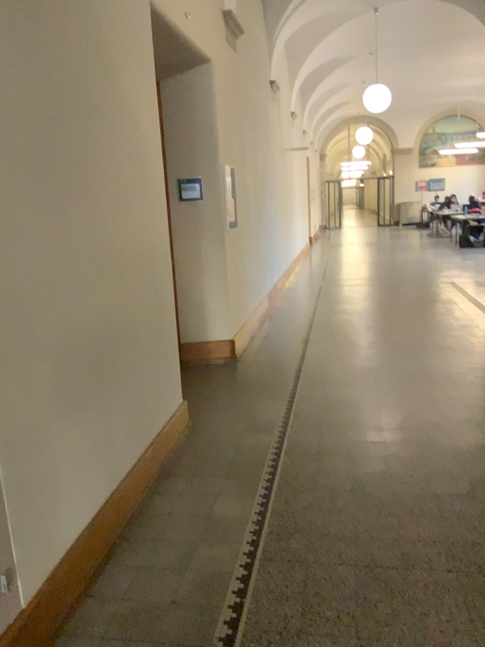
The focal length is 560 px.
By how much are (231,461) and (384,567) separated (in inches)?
47.6

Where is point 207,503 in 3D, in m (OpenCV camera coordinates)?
(-0.18, 0.91, 2.88)

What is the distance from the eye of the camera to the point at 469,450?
3.28 metres

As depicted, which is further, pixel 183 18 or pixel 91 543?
pixel 183 18

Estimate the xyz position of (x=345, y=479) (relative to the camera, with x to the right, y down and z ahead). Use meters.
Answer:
(0.55, 0.84, 3.04)

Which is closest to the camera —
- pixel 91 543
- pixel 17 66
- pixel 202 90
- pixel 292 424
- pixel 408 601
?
pixel 17 66

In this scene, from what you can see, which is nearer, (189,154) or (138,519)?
(138,519)

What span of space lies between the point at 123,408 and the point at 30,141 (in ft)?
4.49

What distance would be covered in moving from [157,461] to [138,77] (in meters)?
2.12

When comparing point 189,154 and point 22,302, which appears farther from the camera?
point 189,154

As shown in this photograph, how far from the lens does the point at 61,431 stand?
7.18 feet

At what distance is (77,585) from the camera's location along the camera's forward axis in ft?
7.34

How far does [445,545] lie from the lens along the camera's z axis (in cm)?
243

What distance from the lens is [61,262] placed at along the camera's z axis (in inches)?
86.3

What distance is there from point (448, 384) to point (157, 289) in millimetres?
2482

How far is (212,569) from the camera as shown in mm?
2375

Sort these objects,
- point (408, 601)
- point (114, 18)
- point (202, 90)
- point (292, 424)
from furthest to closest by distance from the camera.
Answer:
point (202, 90) > point (292, 424) > point (114, 18) > point (408, 601)

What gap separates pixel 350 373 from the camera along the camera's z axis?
4751 mm

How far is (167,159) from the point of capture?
16.2 ft

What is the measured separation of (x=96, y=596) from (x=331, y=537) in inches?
40.5

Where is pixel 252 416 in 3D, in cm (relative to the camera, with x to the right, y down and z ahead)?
(7, 66, 400)

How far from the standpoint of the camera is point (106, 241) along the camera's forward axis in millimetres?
2609

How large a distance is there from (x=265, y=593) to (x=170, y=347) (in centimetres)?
179
